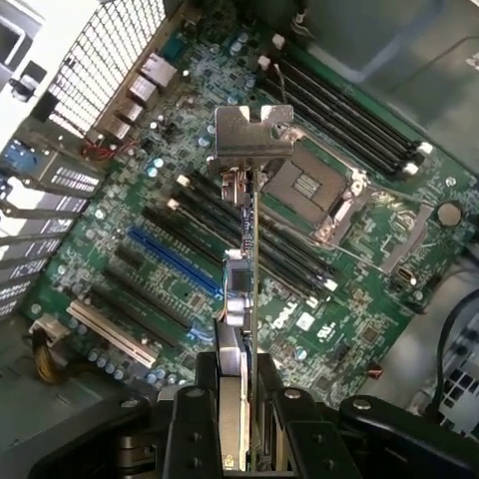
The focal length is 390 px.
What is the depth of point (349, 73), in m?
0.319
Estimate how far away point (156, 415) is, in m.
0.103
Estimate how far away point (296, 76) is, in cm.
32.3
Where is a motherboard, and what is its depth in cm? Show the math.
Pixel: (390, 212)
Endpoints: (113, 151), (397, 336)
Apparent size = sqrt((397 - 113)**2 + (336 - 151)**2) = 339 px
Physical size ~ 28.9 cm
Depth = focal length * physical size / apparent size = 390 * 28.9 / 339 = 33.2 cm
